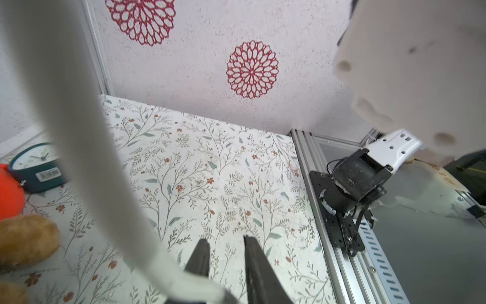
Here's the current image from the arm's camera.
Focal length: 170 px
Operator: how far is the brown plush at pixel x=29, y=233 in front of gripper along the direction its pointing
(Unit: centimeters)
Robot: 9.8 centimeters
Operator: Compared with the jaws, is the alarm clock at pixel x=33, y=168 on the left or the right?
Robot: left
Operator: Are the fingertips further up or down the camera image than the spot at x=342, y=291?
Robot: up
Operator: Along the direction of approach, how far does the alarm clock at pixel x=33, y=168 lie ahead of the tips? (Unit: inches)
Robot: 7.5 inches
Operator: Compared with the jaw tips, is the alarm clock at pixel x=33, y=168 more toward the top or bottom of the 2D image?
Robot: top
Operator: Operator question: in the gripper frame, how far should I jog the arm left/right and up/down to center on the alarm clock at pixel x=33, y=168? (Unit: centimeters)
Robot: left 34.7 centimeters and down 7.3 centimeters
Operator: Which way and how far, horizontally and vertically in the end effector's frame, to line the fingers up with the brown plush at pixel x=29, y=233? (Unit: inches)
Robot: left 11.0 inches and down 4.5 inches
